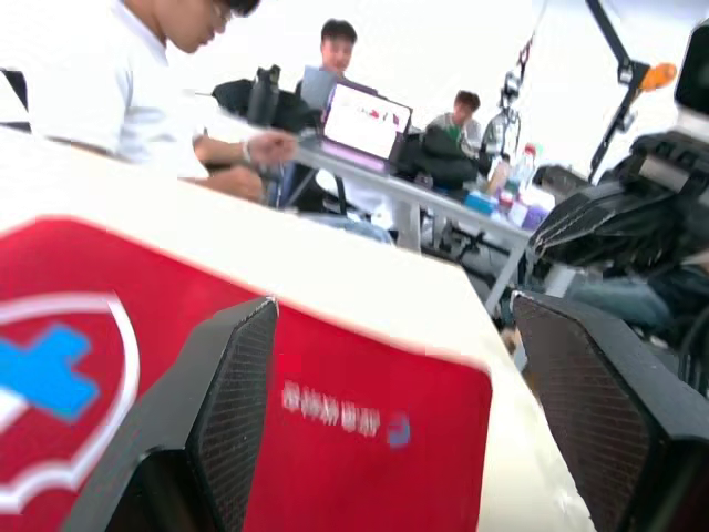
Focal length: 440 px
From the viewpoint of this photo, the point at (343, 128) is 57.0 inches away.
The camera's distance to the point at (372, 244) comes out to 22.2 inches.
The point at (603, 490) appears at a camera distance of 2.7 inches.
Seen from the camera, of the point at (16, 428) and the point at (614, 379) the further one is the point at (16, 428).
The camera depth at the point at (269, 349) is 3.9 inches.
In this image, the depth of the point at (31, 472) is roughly 4.5 inches.
